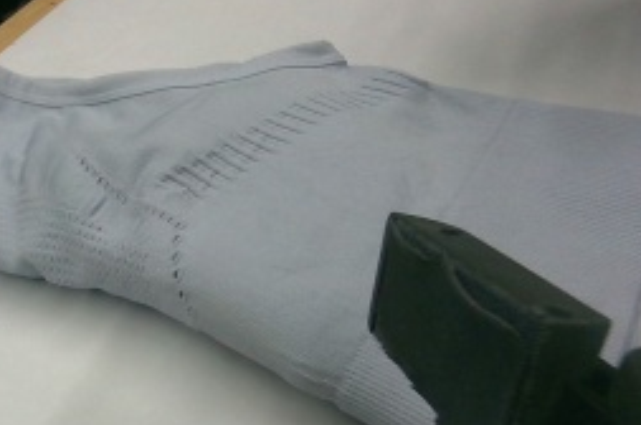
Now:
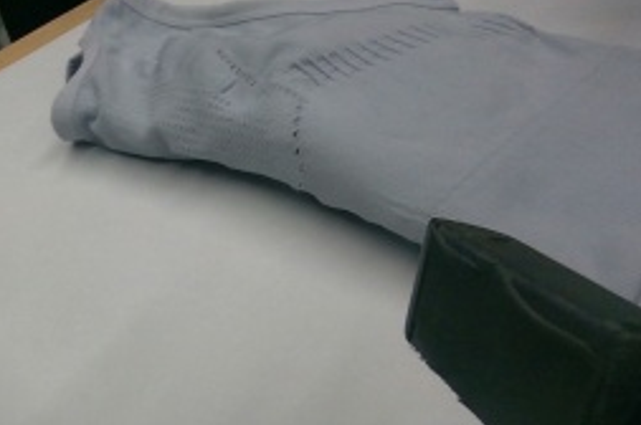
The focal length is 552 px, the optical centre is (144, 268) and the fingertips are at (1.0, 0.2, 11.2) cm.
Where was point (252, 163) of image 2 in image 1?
[136, 297]
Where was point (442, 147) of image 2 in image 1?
[343, 282]
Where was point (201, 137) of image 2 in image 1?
[76, 268]
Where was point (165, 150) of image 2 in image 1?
[42, 278]
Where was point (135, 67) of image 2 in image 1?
[3, 165]
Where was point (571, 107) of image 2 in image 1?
[479, 189]
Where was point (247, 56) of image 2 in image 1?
[113, 167]
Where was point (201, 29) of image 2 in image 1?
[72, 108]
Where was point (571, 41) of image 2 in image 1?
[468, 96]
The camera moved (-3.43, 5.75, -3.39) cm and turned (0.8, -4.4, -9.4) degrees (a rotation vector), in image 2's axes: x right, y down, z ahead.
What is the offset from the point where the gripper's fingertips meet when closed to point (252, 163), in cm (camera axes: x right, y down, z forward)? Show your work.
In image 1: (136, 297)
Lens distortion: small
Corrected for the turn = (136, 297) rotated by (-0.8, 4.4, 9.4) degrees = (173, 307)
Shift in y = 307 - 163 = 144 px
Pixels from centre = 307 - 268 = 39 px
Depth = (focal length · move down - pixels from centre · move ahead) / shift = (552 · 5.75 - 39 · (-3.39)) / 144 = (3174 - (-132.21)) / 144 = 3306.21 / 144 = 23.0 cm
Right of the camera = (x - centre x) · depth / focal length = (252 - 144) · 23.0 / 552 = 4.5 cm
Down from the camera = (y - centre y) · depth / focal length = (163 - 268) · 23.0 / 552 = -4.4 cm
Offset = (right, down, depth) - fingertips = (4.5, -4.4, 23.0) - (1.0, 0.2, 11.2) = (3.5, -4.6, 11.8) cm
Would closing now pinch that exact spot? no
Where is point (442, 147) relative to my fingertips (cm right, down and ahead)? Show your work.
In image 1: (343, 282)
Lens distortion: small
Corrected for the turn = (343, 282) rotated by (-0.8, 4.4, 9.4) degrees = (387, 327)
Shift in y = 327 - 147 = 180 px
Pixels from centre = 327 - 268 = 59 px
Depth = (focal length · move down - pixels from centre · move ahead) / shift = (552 · 5.75 - 59 · (-3.39)) / 180 = (3174 - (-200.01)) / 180 = 3374.01 / 180 = 18.7 cm
Right of the camera = (x - centre x) · depth / focal length = (442 - 144) · 18.7 / 552 = 10.1 cm
Down from the camera = (y - centre y) · depth / focal length = (147 - 268) · 18.7 / 552 = -4.1 cm
Offset = (right, down, depth) - fingertips = (10.1, -4.1, 18.7) - (1.0, 0.2, 11.2) = (9.1, -4.3, 7.5) cm
Would closing now pinch that exact spot? no
